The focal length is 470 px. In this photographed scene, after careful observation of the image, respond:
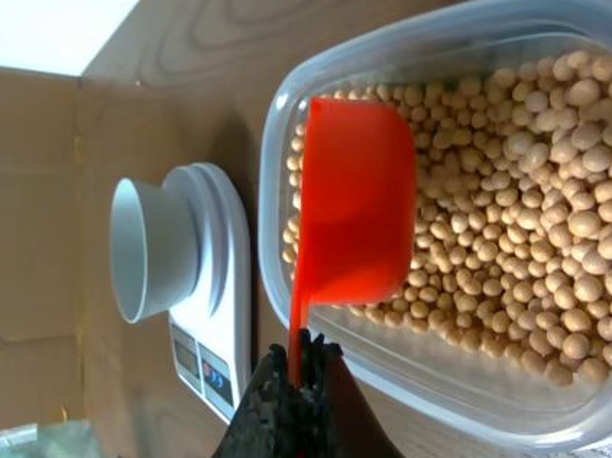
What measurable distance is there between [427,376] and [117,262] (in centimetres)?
34.8

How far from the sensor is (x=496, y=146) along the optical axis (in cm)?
15.3

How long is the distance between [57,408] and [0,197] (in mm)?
505

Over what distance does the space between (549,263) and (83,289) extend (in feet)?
3.648

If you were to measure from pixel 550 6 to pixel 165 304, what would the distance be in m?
0.324

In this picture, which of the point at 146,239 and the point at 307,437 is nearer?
the point at 307,437

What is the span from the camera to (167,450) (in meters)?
0.585

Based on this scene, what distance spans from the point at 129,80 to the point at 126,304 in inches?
15.88

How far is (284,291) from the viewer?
0.213m

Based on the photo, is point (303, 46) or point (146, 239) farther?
point (146, 239)

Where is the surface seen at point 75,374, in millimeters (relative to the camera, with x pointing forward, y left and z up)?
(1093, 547, -347)

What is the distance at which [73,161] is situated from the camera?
1.056m

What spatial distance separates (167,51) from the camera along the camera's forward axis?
0.538 metres

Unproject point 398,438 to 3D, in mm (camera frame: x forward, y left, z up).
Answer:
(254, -49, -112)

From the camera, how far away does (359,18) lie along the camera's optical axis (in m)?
0.267

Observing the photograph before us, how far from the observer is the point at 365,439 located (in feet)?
0.205

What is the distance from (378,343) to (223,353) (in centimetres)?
23.5

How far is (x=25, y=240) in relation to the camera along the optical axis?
101.6 centimetres

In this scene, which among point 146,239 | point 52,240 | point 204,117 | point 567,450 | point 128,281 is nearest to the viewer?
point 567,450

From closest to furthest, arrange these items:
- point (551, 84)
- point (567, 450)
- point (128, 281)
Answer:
point (567, 450) → point (551, 84) → point (128, 281)

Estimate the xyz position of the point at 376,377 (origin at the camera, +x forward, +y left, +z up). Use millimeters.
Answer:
(165, -25, -52)

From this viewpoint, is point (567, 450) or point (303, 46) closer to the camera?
point (567, 450)

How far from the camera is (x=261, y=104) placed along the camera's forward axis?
36.1 centimetres
